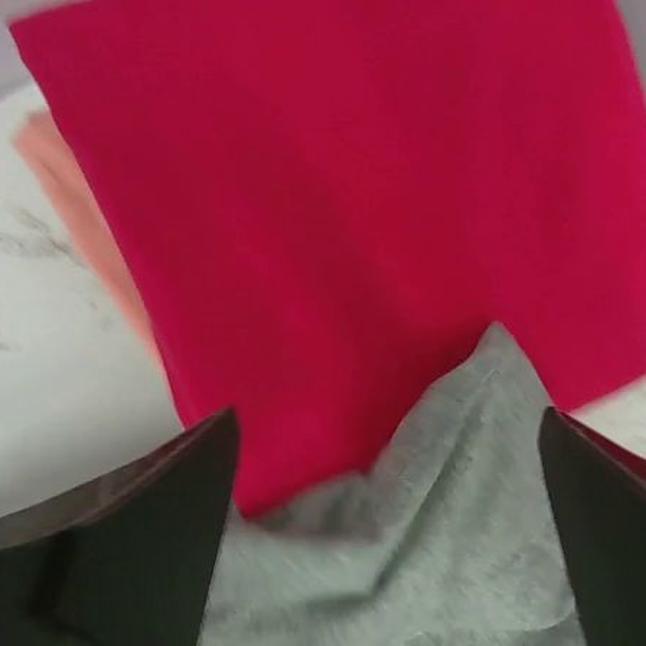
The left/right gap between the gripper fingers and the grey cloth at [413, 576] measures 0.01 meters to the right.
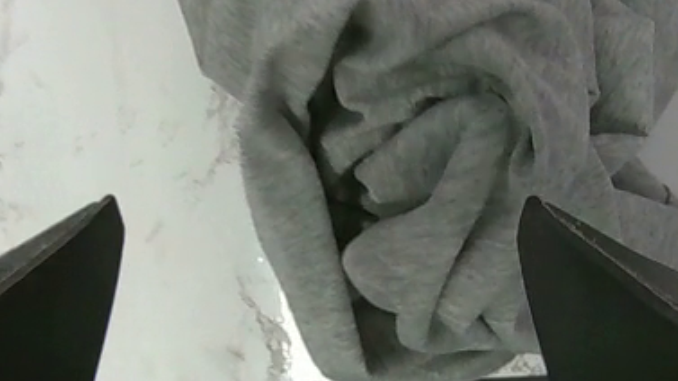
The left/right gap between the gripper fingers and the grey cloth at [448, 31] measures 0.03 meters to the right.
